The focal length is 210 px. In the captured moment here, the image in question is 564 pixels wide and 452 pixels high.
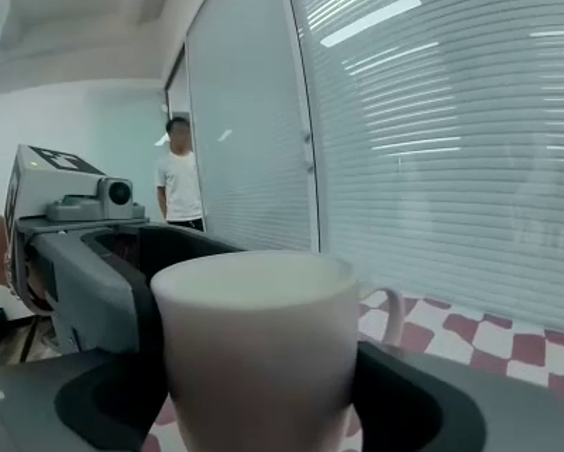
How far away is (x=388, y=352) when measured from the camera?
0.07m

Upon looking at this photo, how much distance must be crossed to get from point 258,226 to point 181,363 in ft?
2.98

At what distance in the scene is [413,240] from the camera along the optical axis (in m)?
0.47

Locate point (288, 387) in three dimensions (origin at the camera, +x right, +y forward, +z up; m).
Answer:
(0.003, 0.054, -0.049)

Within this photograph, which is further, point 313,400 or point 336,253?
point 336,253

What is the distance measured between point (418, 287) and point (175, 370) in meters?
0.55

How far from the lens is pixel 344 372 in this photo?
0.214 ft

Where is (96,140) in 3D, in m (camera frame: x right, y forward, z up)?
(-1.966, 1.756, 0.967)

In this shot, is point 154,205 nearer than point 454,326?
No

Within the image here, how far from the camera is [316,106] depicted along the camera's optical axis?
0.61 metres

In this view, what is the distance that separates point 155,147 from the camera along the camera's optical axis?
2.13m

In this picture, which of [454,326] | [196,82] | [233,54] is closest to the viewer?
[454,326]

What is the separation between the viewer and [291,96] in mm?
669

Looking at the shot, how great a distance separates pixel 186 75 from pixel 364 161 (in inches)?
65.54

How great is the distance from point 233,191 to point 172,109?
6.171ft

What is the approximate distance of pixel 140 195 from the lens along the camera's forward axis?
2.10 m

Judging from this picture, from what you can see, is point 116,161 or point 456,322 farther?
point 116,161

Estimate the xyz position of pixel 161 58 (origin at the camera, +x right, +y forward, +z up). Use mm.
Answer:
(-1399, 2003, 2061)

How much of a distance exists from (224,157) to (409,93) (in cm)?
92.6

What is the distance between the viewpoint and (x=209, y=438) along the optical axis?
0.177 feet

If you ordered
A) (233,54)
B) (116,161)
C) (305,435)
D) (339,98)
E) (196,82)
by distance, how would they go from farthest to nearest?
(116,161) → (196,82) → (233,54) → (339,98) → (305,435)

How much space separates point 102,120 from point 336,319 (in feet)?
9.37

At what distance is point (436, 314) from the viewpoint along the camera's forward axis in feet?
1.17
